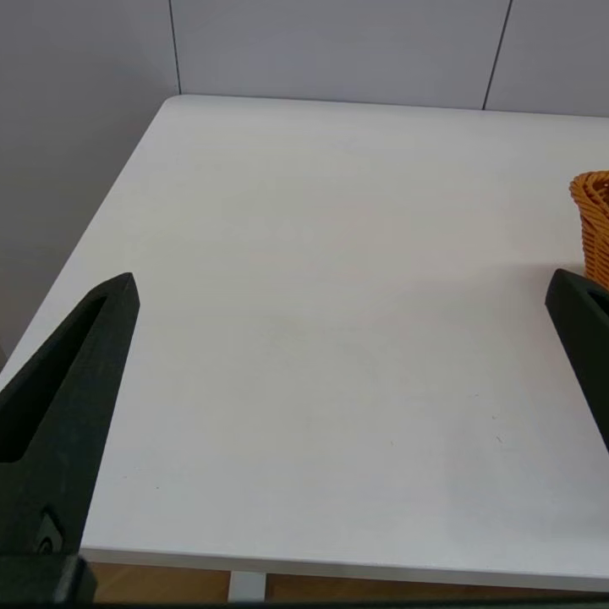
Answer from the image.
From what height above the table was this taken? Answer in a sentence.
It's 11.0 inches up.
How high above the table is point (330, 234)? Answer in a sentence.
It's 0.0 inches up.
